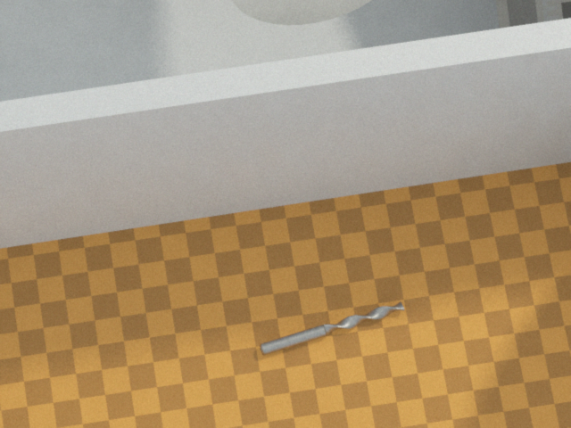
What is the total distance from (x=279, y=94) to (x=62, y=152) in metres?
0.078

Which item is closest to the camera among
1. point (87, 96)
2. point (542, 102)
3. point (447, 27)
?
point (87, 96)

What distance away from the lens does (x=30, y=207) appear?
81.8 cm

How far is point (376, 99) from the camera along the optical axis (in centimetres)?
77.4

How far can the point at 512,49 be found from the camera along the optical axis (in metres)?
0.758

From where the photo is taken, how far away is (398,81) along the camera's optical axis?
0.762 m

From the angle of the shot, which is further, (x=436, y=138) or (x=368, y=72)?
(x=436, y=138)

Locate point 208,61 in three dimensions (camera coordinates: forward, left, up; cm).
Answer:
(88.0, 3.0, 5.9)

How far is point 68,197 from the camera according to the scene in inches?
32.09

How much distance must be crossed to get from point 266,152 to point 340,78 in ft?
0.205

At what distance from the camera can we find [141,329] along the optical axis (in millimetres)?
848

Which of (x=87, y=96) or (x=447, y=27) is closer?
(x=87, y=96)

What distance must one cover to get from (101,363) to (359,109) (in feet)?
0.478

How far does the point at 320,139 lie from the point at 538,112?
8.0 cm

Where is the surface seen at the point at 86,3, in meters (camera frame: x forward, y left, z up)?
(0.886, 0.078, 0.083)

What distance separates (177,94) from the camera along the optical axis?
74.9 centimetres

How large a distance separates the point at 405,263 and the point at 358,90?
0.115 meters

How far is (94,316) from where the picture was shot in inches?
33.41

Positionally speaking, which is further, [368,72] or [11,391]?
[11,391]

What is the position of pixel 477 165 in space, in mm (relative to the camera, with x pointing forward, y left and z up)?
(859, -73, 18)

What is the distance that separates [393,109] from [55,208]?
0.132 m

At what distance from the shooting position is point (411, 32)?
88.6 centimetres

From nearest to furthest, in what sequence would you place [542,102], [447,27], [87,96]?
1. [87,96]
2. [542,102]
3. [447,27]
